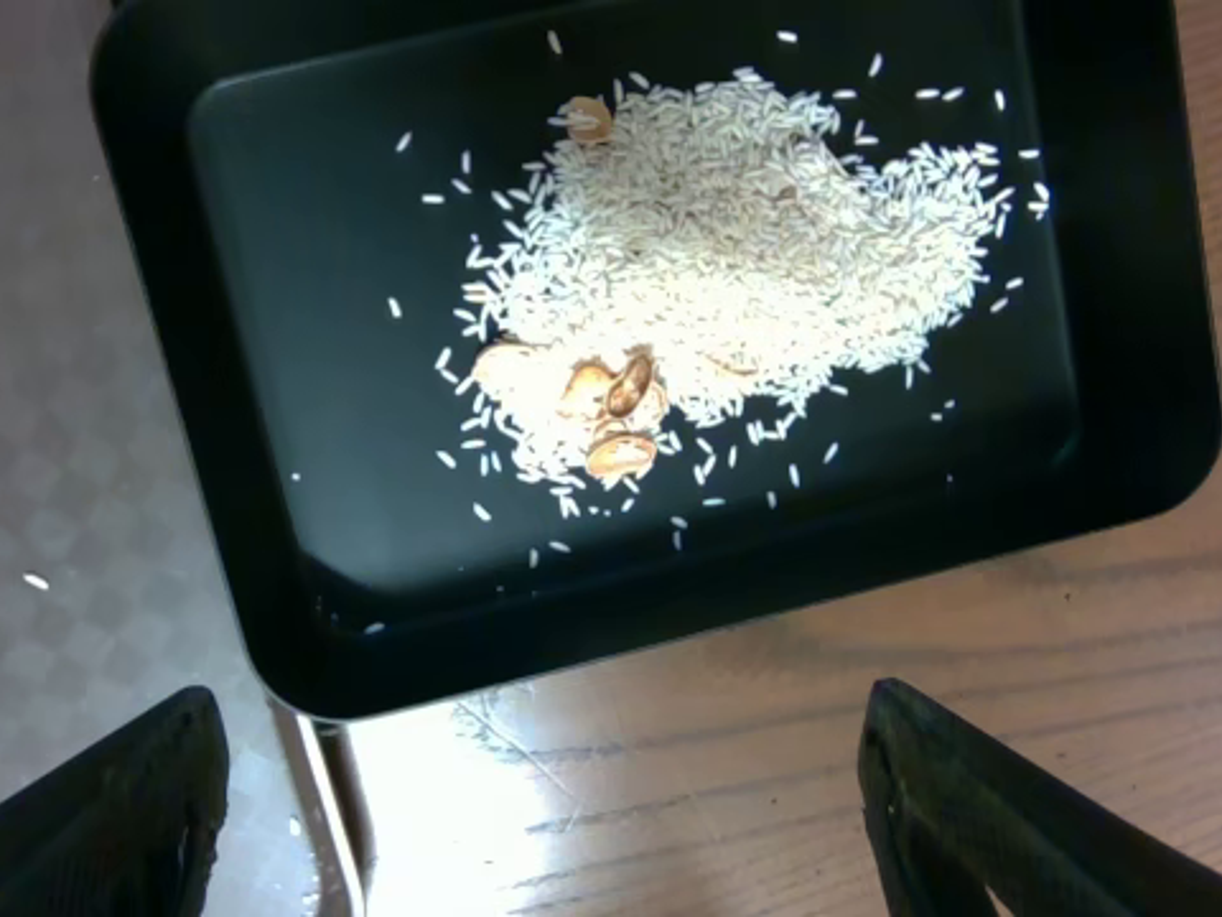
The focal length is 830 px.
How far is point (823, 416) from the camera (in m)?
0.257
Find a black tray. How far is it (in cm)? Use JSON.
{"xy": [260, 98], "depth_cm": 23.3}
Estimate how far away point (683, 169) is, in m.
0.243
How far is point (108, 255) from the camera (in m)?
0.234
